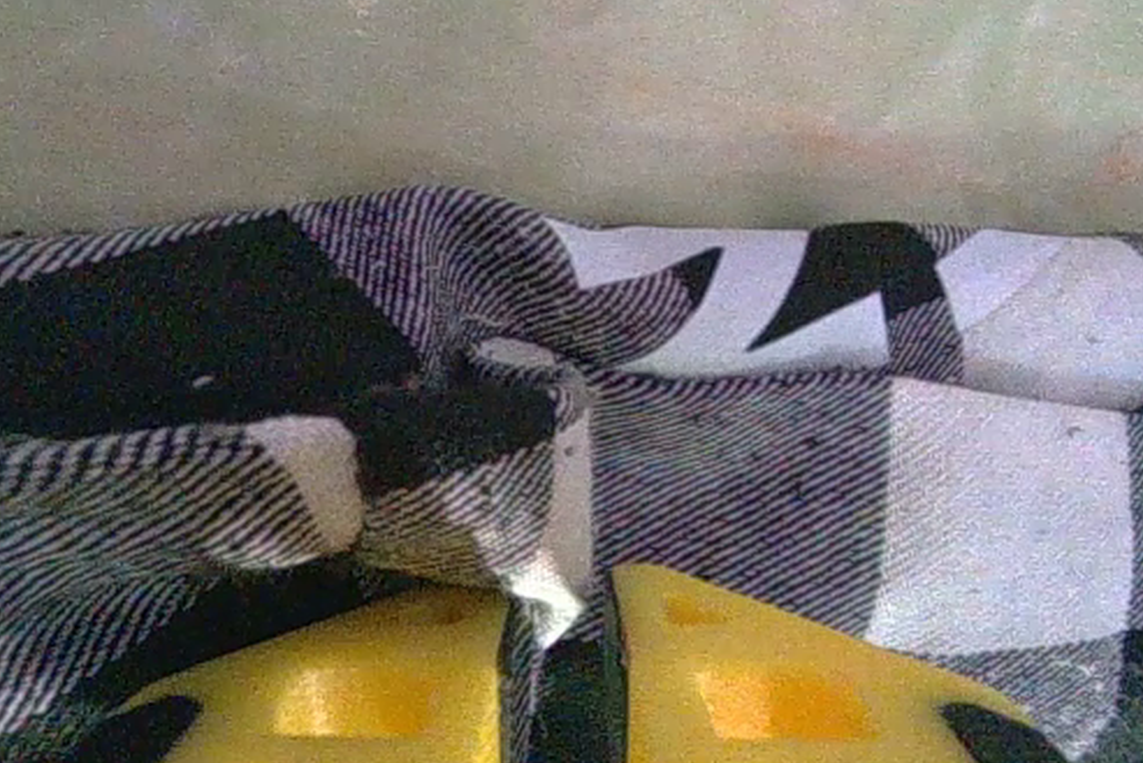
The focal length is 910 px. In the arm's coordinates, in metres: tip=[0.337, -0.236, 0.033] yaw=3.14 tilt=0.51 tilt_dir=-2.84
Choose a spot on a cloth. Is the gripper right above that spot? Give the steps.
Cloth: at (121, 455)
Spot straight below the gripper: (566, 553)
Gap right in the image ≈ -0.039 m
Gap up in the image ≈ 0.026 m
Image right, in the arm's axes = (cos(yaw), sin(yaw)) = (cos(3.14), sin(3.14)) = (-1.000, 0.002)
Image up, in the arm's axes = (-sin(yaw), cos(yaw)) = (-0.002, -1.000)
Move = gap right · image right + gap up · image up = -0.039 · (-1.000, 0.002) + 0.026 · (-0.002, -1.000) = (0.039, -0.026) m
New position = tip + move = (0.337, -0.236) + (0.039, -0.026) = (0.376, -0.262) m
Length of the move = √(0.039² + (-0.026)²) = 0.047 m
Lined up (within 0.02 m)? 0.047 ≥ 0.02, so no
